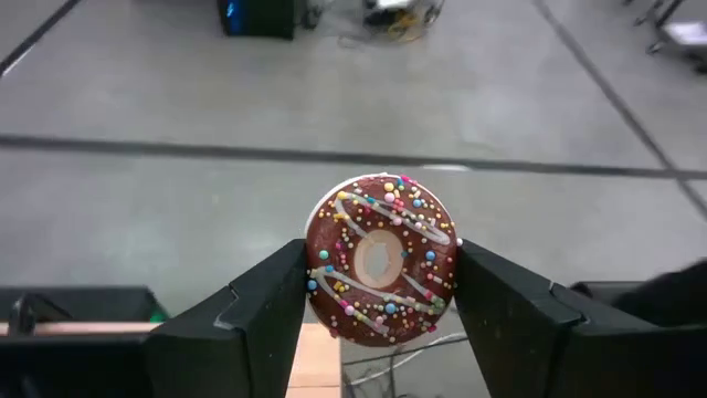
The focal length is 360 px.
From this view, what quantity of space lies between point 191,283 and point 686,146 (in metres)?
2.84

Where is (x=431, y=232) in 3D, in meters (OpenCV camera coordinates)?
(0.022, 0.010, 0.099)

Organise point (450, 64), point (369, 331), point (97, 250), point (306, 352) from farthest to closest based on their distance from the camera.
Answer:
1. point (450, 64)
2. point (97, 250)
3. point (306, 352)
4. point (369, 331)

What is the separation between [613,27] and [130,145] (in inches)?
149.42

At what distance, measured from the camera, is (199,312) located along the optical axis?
63 mm

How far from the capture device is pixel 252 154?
1.73 metres

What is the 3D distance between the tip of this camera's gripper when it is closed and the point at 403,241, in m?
0.01

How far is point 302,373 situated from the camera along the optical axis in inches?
15.41

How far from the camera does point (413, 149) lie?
186.9cm

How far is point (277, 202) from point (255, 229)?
160 millimetres

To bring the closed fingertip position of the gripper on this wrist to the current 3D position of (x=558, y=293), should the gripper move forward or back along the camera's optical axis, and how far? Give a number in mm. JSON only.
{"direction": "back", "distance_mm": 39}

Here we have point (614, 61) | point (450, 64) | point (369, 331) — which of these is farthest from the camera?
point (614, 61)

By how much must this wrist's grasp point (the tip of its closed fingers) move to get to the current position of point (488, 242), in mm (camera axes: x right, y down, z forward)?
(588, 178, 1444)

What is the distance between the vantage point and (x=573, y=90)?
7.851ft

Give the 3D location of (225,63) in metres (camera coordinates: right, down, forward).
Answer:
(-0.738, -0.790, 2.116)

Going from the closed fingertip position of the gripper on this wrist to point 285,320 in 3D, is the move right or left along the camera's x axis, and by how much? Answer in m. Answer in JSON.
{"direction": "left", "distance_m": 0.025}

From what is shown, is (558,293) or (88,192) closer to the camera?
(558,293)

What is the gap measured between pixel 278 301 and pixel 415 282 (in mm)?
40

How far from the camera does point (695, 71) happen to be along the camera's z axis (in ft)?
9.06

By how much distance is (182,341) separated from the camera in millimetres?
40

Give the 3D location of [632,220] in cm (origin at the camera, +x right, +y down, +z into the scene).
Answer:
(137.6, 11.4, 173.5)

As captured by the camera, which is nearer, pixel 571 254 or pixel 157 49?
pixel 571 254

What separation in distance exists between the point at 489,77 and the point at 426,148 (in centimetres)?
88.0

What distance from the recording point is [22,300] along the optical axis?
36.7 cm

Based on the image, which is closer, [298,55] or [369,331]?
[369,331]

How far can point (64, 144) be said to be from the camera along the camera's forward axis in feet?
5.35

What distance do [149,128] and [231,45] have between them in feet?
2.67
